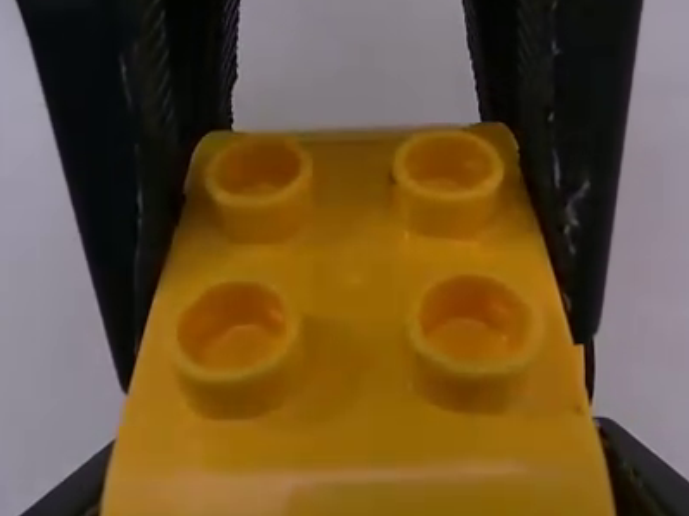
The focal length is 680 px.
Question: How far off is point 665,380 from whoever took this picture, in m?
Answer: Approx. 0.112 m.

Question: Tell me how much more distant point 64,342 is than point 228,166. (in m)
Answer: Approx. 0.050 m.

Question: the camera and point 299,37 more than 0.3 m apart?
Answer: No.

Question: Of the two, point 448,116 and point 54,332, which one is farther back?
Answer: Point 448,116.

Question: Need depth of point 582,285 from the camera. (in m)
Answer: Approx. 0.061 m.

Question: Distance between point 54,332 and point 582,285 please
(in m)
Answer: Approx. 0.097 m.

